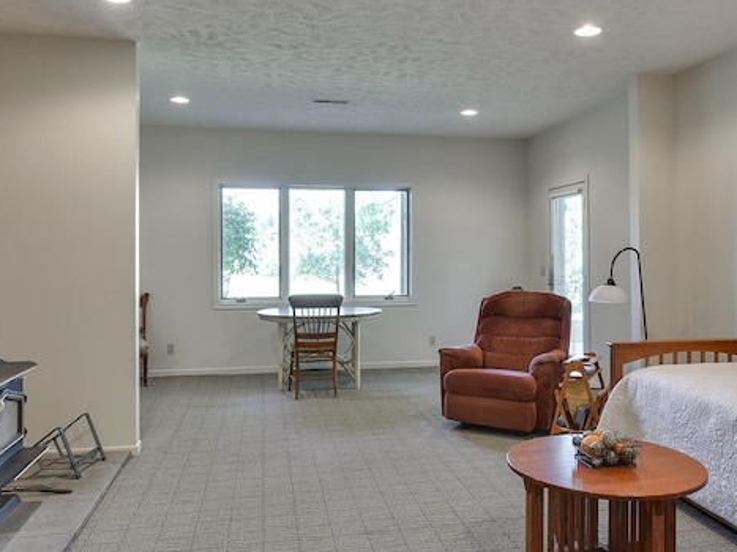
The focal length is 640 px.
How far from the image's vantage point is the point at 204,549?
9.19ft

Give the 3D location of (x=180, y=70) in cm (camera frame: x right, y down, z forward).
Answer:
(-136, -150, 478)

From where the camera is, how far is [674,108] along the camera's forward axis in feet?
15.4

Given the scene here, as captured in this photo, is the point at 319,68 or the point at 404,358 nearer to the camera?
the point at 319,68

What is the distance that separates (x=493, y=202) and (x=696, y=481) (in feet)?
18.3

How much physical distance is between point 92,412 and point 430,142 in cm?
469

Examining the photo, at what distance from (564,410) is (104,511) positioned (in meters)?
2.76

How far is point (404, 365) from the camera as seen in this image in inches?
289

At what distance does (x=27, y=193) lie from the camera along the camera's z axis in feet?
13.2

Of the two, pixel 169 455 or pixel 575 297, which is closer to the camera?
pixel 169 455

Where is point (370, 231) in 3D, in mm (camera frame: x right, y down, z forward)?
(28, -518, 7363)

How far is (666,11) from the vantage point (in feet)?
11.3

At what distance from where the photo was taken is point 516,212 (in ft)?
24.7

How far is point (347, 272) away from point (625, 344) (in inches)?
159

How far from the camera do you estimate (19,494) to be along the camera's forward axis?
11.3ft

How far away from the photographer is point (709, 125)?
4.31 metres

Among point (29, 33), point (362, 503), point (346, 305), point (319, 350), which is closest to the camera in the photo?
point (362, 503)

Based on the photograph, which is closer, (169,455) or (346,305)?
(169,455)

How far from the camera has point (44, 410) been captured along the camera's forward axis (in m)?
4.10

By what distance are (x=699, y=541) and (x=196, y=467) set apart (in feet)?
9.01

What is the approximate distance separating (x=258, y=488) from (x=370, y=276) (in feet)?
13.2

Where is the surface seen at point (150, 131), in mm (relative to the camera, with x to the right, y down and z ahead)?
(-2255, -1507, 6864)

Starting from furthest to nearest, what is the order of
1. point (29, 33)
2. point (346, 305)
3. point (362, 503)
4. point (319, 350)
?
1. point (346, 305)
2. point (319, 350)
3. point (29, 33)
4. point (362, 503)
